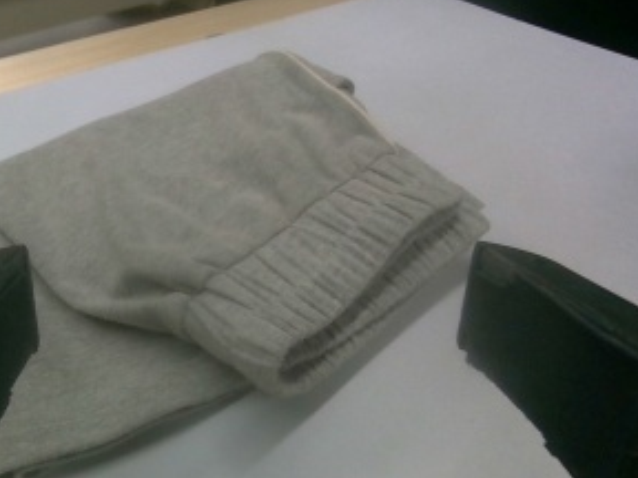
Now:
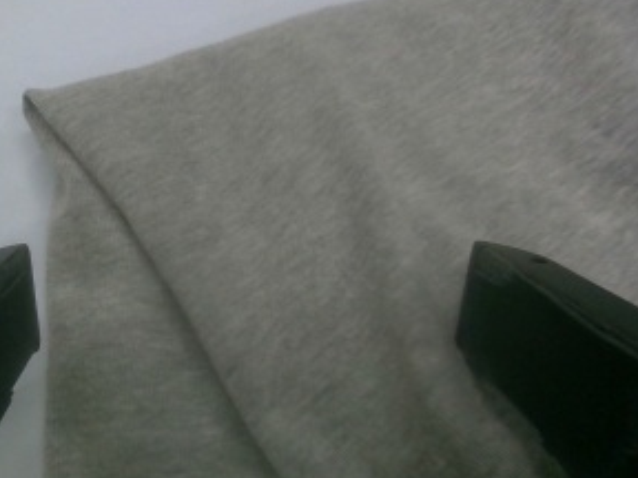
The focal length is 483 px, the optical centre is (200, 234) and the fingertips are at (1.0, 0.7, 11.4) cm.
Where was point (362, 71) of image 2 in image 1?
[110, 143]
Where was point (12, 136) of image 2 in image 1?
out of view
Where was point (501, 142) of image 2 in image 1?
[178, 161]
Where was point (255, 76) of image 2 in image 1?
[57, 153]
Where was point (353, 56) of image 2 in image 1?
[106, 137]
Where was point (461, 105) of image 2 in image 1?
[161, 149]
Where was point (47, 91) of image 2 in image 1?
out of view
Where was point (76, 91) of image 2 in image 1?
out of view
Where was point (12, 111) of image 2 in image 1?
out of view
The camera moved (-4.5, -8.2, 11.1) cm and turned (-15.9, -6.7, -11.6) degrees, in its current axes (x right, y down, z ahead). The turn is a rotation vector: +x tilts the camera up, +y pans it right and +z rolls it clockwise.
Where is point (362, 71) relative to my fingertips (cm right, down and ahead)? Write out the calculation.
In image 1: (110, 143)
Lens distortion: small
Corrected for the turn = (110, 143) rotated by (15.9, 6.7, 11.6) degrees = (197, -17)
Parallax in x = 197 - 362 = -165 px
Pixels from centre = 197 - 200 = -3 px
Depth = (focal length * move right - pixels from centre * move ahead) / parallax = (483 * (-4.5) - (-3) * 11.1) / (-165) = (-2173.5 - (-33.3)) / (-165) = -2140.2 / (-165) = 13.0 cm
Right of the camera = (x - centre x) * depth / focal length = (362 - 200) * 13.0 / 483 = 4.4 cm
Down from the camera = (y - centre y) * depth / focal length = (71 - 234) * 13.0 / 483 = -4.4 cm
Offset = (right, down, depth) - fingertips = (4.4, -4.4, 13.0) - (1.0, 0.7, 11.4) = (3.4, -5.1, 1.6) cm
Between the fingers? no
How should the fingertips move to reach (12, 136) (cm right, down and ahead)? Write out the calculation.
In image 1: out of view, so can't triangulate
Depth ≈ 14.0 cm
Right of the camera = (x - centre x) * depth / focal length = (12 - 200) * 14.0 / 483 = -5.4 cm
Down from the camera = (y - centre y) * depth / focal length = (136 - 234) * 14.0 / 483 = -2.8 cm
Offset = (right, down, depth) - fingertips = (-5.4, -2.8, 14.0) - (1.0, 0.7, 11.4) = (-6.4, -3.5, 2.6) cm
Between the fingers? no
